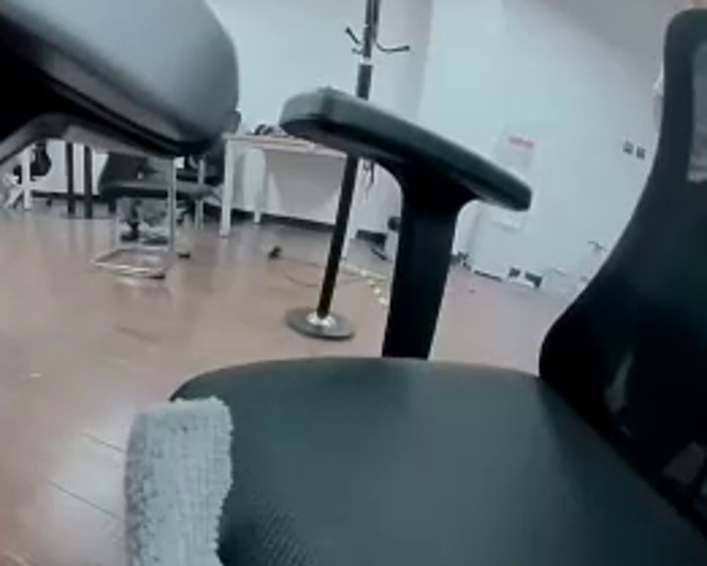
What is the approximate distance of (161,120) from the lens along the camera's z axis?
0.070 metres

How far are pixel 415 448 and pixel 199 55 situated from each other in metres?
0.228

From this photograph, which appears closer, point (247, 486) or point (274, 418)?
point (247, 486)

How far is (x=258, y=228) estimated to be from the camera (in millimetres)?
3481

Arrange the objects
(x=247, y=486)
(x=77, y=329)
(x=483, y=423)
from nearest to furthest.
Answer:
(x=247, y=486) < (x=483, y=423) < (x=77, y=329)

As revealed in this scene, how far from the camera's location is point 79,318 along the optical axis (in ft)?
4.192

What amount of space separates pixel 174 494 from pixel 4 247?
2776 millimetres

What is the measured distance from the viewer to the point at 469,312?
246.8 centimetres

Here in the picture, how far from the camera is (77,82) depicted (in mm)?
60

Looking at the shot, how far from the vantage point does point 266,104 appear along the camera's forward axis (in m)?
3.524

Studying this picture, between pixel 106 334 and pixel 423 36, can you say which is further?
pixel 423 36

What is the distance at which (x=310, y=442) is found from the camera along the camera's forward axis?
0.210 m

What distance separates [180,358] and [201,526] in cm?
122.1

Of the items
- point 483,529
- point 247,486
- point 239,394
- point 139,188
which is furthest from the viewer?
point 139,188

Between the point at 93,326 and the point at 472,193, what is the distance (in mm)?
1335

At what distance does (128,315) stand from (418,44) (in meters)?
3.165

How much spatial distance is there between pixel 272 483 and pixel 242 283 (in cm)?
193.9

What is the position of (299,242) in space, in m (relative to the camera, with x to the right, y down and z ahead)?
(-0.404, -0.318, 3.273)

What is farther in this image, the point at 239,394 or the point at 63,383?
the point at 63,383

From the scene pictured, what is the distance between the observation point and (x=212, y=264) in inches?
88.97

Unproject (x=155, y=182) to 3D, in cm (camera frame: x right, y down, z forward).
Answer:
(-88.3, -51.3, 180.9)

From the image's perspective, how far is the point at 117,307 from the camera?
1.441 metres

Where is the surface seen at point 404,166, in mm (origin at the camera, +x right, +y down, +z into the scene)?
(40, -86, 329)
